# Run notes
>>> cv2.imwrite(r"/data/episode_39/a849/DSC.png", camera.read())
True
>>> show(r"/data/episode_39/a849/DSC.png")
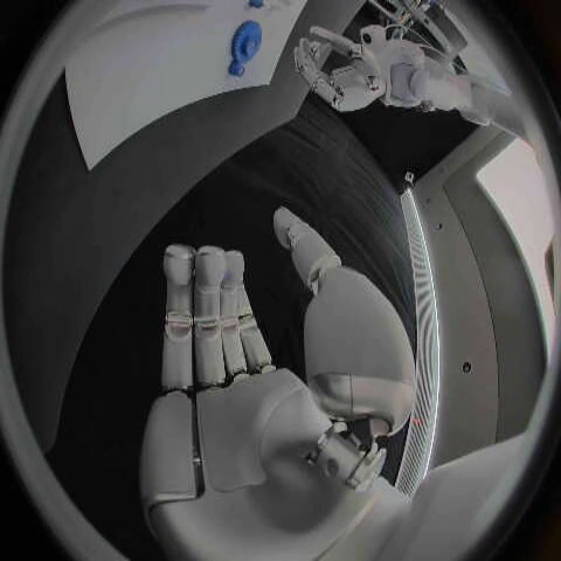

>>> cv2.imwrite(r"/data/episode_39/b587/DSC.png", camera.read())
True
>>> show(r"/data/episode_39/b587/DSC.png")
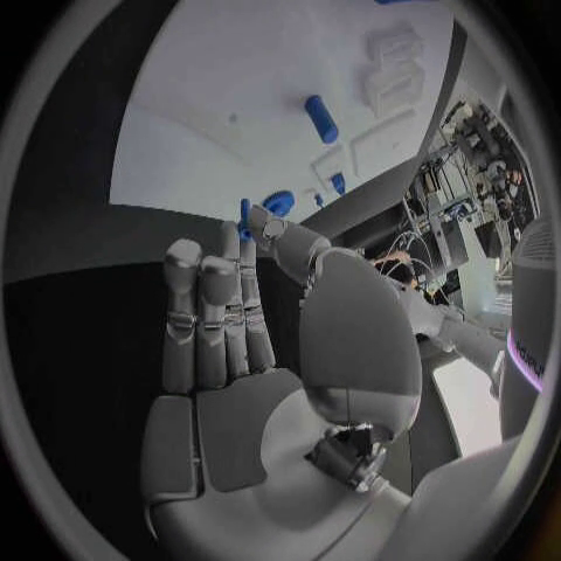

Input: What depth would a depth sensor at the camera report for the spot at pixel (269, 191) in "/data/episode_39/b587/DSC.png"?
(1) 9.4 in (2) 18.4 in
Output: (1) 9.4 in
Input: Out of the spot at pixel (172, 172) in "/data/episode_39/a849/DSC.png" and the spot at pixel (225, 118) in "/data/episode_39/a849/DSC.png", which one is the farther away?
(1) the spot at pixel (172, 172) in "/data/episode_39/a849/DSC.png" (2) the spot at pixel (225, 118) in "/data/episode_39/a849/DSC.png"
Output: (2) the spot at pixel (225, 118) in "/data/episode_39/a849/DSC.png"
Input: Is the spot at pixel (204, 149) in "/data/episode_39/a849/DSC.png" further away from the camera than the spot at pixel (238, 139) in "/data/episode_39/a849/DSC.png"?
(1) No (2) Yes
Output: (1) No
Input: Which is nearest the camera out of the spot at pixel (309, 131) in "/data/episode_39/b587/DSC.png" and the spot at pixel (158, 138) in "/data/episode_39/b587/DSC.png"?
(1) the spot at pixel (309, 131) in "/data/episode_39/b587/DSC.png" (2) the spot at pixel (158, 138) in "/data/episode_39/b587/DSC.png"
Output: (2) the spot at pixel (158, 138) in "/data/episode_39/b587/DSC.png"
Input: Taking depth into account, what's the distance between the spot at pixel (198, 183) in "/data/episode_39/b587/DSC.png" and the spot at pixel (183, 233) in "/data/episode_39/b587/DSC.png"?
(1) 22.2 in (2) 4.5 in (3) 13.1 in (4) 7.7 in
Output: (2) 4.5 in
